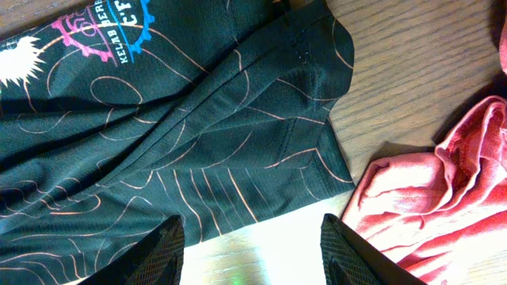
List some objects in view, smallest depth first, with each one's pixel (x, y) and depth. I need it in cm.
dark green shirt: [119, 119], 14.0 cm
red cloth: [436, 214], 17.6 cm

